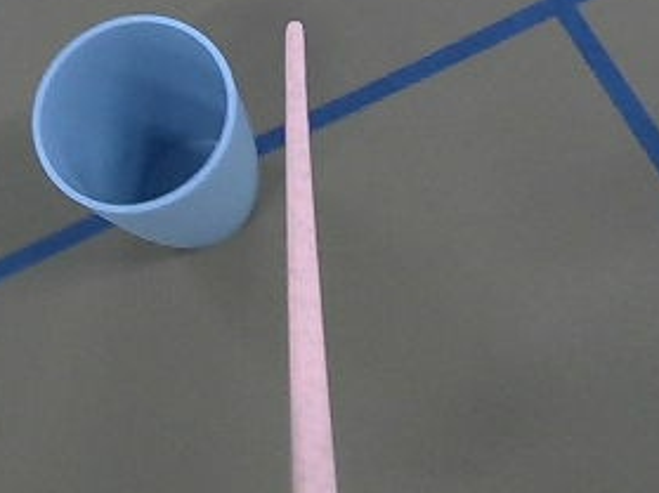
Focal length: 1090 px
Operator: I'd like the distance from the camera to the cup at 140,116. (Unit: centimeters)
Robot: 48.2 centimeters.
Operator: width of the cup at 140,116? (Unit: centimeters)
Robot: 8.1 centimeters.
